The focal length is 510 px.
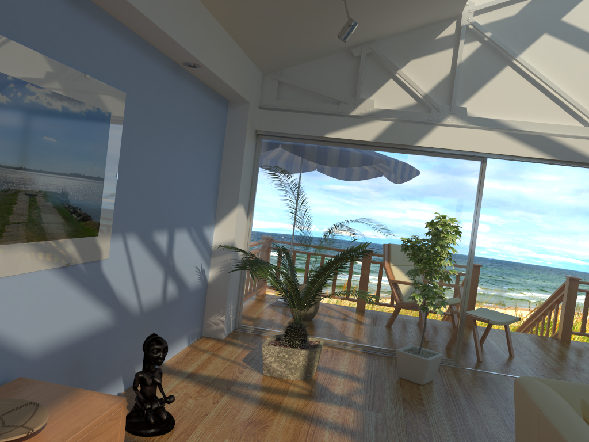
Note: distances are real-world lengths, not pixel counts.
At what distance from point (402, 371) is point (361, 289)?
3.16ft

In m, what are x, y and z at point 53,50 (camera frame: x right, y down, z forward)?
(-1.05, -0.74, 2.23)

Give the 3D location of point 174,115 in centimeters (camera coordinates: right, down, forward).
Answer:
(-84, -73, 356)

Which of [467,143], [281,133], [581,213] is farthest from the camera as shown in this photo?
[581,213]

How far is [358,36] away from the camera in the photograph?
460 centimetres

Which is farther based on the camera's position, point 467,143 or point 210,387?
point 467,143

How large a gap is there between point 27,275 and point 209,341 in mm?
2566

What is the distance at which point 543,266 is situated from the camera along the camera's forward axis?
35.1 ft

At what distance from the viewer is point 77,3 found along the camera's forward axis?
2.35 meters

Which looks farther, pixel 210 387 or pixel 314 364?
pixel 314 364

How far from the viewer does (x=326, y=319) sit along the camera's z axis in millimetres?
5011

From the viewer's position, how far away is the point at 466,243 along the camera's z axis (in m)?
4.78

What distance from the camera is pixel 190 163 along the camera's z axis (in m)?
3.95

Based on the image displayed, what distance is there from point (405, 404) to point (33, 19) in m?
3.26

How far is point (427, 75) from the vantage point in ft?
15.7

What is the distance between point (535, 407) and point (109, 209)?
2.33 meters

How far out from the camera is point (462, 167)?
4773mm

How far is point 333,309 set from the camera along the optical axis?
500 centimetres

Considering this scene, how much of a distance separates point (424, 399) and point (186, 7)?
10.4 feet

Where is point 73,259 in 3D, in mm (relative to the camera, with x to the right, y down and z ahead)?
(-1109, 195, 2558)

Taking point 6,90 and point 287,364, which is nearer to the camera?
point 6,90

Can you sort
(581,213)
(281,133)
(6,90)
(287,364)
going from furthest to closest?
(581,213) > (281,133) > (287,364) > (6,90)

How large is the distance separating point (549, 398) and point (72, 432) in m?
1.92
